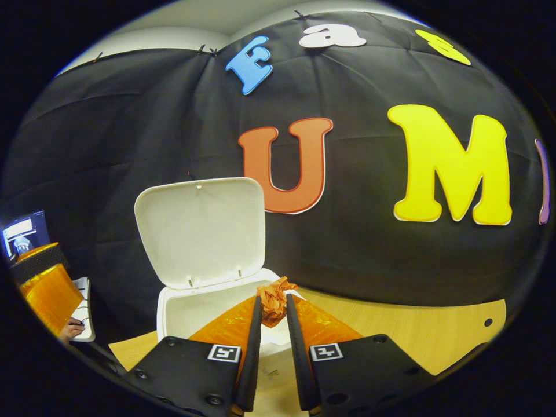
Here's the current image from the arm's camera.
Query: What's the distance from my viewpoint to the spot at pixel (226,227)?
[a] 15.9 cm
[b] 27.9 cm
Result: [b]
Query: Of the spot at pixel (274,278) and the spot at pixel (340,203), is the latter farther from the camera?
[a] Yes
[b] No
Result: [a]
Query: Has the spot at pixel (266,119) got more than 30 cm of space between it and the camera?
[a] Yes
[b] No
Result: [a]
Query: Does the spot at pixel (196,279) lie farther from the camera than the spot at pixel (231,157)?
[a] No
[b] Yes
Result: [a]
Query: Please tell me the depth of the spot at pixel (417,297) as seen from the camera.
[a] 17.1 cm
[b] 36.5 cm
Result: [b]
